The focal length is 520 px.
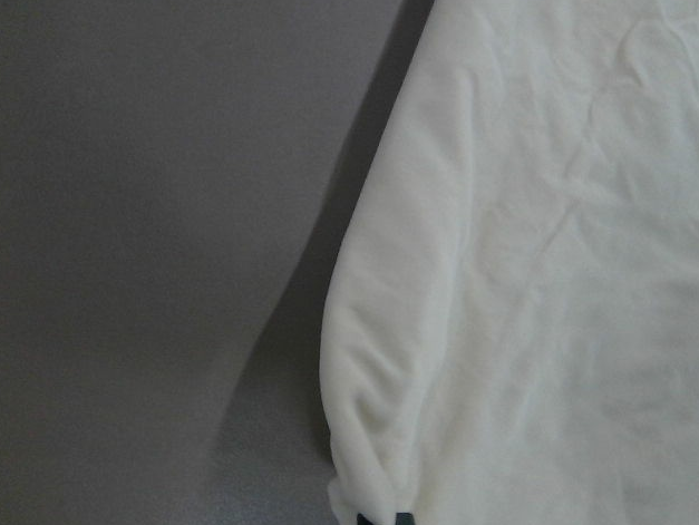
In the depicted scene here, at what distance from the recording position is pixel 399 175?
0.176m

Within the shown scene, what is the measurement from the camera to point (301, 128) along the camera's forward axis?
173 millimetres

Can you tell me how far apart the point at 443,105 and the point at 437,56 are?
18 mm

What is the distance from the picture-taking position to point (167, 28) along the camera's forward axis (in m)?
0.158

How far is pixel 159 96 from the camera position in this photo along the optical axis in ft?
0.516

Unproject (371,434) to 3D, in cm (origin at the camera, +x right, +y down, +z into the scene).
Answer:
(0.7, 5.2, 15.8)

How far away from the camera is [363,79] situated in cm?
18.1

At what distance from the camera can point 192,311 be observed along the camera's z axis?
6.36 inches

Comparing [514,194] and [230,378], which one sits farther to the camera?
[514,194]

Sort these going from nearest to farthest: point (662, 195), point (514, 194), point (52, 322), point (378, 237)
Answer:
point (52, 322), point (378, 237), point (514, 194), point (662, 195)

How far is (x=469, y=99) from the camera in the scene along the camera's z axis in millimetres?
188

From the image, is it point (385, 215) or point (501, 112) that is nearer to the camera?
point (385, 215)

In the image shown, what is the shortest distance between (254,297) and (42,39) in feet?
0.314

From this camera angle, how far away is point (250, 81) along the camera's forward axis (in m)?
0.167

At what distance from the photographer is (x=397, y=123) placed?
18.0cm

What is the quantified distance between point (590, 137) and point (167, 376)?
7.07 inches

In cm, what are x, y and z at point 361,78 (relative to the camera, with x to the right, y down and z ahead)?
(0.4, -6.4, 18.0)

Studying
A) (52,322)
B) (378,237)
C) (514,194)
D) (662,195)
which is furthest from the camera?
(662,195)

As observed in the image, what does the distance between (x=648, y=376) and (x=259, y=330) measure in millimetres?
172

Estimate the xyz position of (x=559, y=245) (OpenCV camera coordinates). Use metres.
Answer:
(0.081, -0.006, 0.201)

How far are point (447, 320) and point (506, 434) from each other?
0.051 metres

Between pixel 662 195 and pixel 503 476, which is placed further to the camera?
pixel 662 195

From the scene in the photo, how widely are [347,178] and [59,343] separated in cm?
10.2
